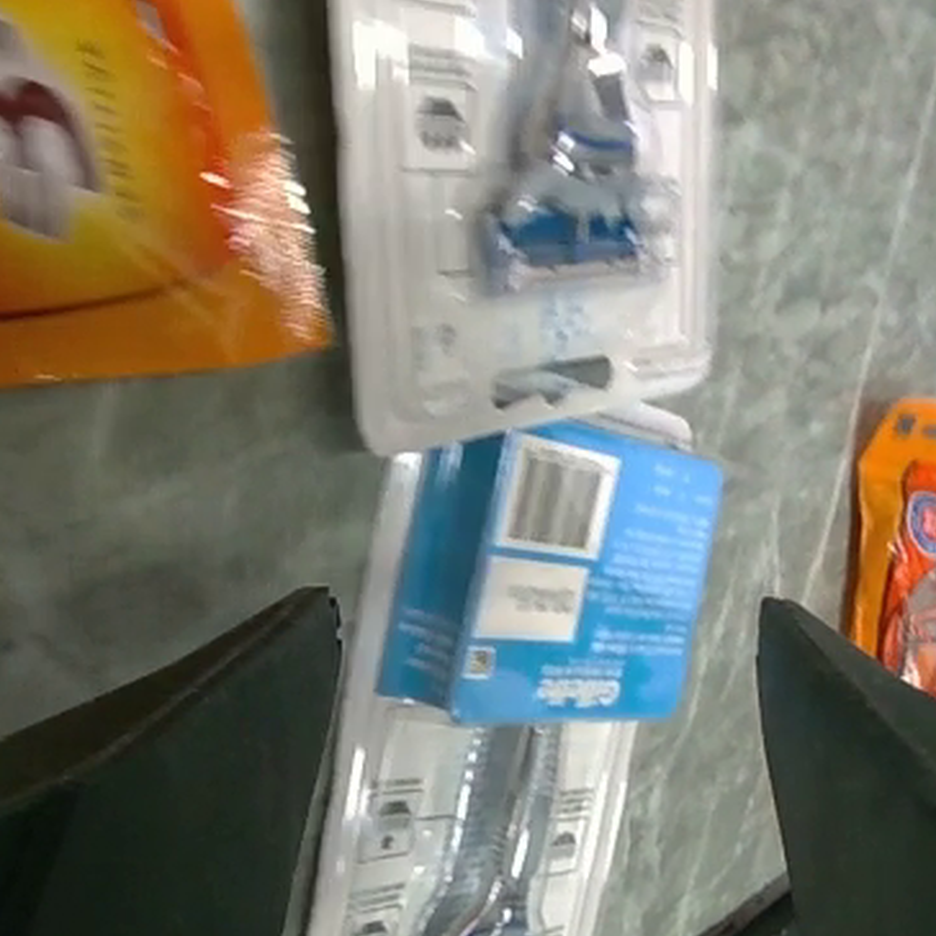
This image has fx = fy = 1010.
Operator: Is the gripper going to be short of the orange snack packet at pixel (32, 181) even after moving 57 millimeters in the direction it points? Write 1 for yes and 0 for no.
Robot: 0
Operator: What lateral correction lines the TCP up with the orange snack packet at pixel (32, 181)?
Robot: 6.7 centimeters left
